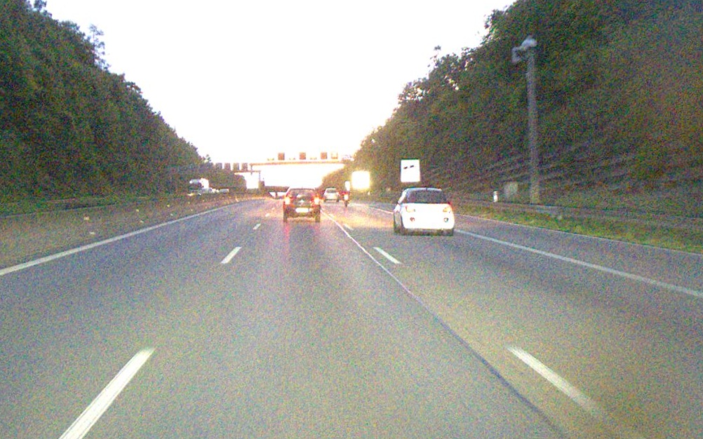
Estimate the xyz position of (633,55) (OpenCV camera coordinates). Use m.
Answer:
(13.27, -7.39, 53.39)

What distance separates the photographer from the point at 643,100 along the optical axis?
48.4 m

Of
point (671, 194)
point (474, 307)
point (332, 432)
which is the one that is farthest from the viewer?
point (671, 194)

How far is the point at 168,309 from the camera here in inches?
553

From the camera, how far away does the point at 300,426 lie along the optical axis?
729 centimetres

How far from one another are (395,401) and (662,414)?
184 centimetres

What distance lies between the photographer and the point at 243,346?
1081cm

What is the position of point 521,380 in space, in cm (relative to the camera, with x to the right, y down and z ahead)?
(136, 122, 913)

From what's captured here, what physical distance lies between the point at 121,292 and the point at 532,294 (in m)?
5.81

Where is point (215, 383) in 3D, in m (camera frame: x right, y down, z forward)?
(-1.08, 1.23, 8.97)

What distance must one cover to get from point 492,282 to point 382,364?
8.55 metres

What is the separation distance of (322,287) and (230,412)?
923 centimetres

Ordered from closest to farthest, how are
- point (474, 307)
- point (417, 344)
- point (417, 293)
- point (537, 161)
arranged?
point (417, 344)
point (474, 307)
point (417, 293)
point (537, 161)

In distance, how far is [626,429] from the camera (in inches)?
288

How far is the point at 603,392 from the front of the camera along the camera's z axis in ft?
28.1

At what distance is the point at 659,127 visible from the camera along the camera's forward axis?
44790 mm

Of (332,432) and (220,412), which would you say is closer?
(332,432)

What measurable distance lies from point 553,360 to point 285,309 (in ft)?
15.4

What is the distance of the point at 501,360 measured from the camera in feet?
33.2

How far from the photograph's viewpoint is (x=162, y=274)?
19393 mm

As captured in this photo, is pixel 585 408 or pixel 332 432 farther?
pixel 585 408

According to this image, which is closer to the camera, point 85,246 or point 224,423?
point 224,423

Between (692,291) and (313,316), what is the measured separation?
653 cm
